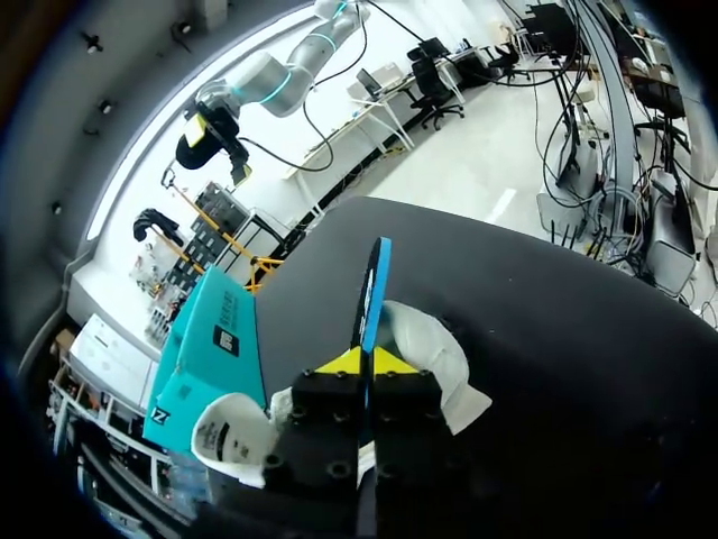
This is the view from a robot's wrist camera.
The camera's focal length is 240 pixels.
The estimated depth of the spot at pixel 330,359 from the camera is 1.0 ft.
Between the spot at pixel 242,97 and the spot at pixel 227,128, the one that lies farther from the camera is the spot at pixel 242,97.
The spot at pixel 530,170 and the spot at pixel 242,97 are 5.5 ft apart.
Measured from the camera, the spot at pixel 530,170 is 4.1 ft away.
